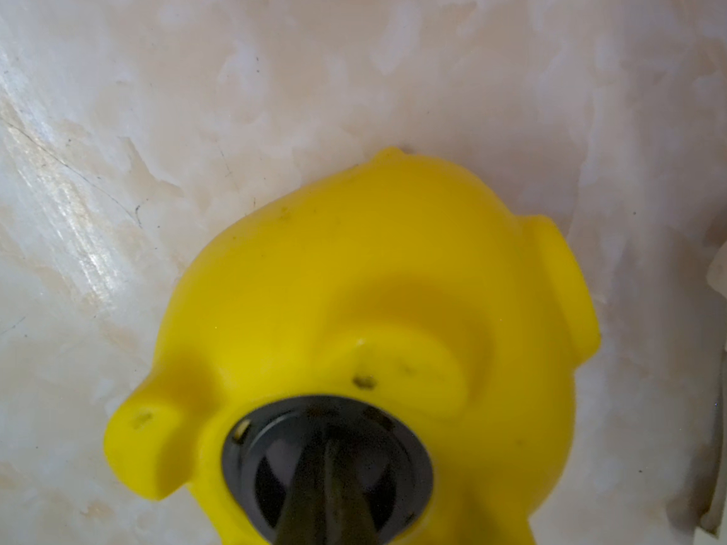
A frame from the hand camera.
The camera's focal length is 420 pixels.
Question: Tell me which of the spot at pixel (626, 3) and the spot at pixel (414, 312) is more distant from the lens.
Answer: The spot at pixel (626, 3)

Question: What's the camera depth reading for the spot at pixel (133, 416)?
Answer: 8.2 cm

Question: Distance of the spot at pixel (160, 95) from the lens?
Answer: 14.7 cm

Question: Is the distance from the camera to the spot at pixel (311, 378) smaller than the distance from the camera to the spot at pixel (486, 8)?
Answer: Yes

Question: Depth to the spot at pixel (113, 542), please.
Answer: 21.5 cm

